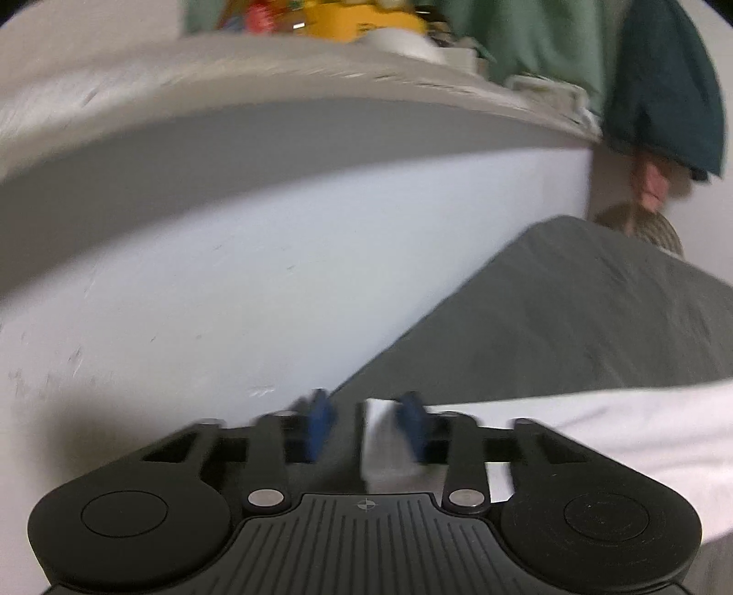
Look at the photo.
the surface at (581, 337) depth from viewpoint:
208 mm
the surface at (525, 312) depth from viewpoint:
232 mm
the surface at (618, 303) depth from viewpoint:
246 mm
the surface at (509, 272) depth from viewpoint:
283 mm
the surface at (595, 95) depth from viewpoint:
758 mm
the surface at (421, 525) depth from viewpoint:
54 mm
